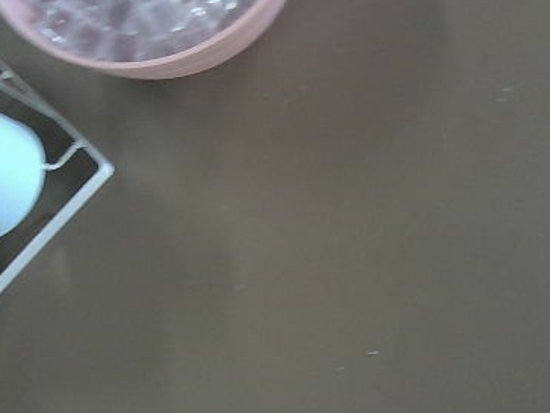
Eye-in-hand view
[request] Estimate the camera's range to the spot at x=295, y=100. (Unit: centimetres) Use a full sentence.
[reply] Seen from the camera, the spot at x=295, y=100 lies at a depth of 46 centimetres.
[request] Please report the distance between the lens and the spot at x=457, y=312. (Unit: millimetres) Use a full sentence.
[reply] The camera sees the spot at x=457, y=312 at a depth of 420 millimetres.
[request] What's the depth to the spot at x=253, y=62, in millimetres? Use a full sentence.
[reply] Along the camera's viewing axis, the spot at x=253, y=62 is 470 millimetres out.
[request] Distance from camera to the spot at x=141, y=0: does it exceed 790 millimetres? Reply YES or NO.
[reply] NO.
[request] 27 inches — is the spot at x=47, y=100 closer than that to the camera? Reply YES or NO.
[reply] YES.
